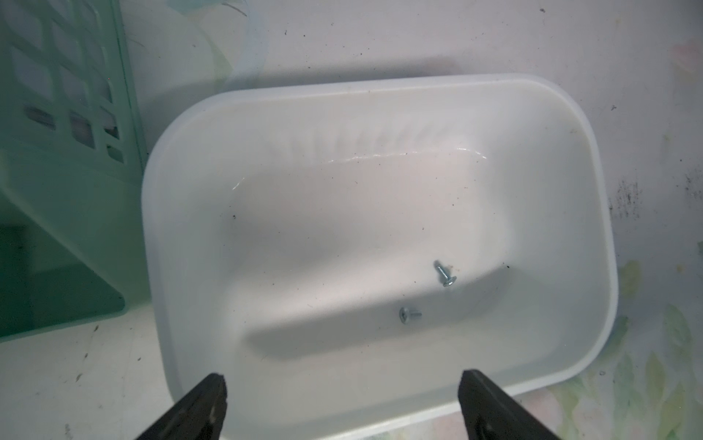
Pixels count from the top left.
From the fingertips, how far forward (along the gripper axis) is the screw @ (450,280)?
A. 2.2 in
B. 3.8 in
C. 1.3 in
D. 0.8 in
B. 3.8 in
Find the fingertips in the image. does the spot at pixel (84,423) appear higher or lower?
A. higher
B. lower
B. lower
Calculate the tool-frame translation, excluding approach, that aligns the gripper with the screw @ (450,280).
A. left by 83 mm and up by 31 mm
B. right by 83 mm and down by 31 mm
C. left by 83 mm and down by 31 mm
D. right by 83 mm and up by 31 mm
B. right by 83 mm and down by 31 mm
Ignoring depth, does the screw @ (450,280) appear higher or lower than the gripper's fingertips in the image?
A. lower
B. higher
B. higher
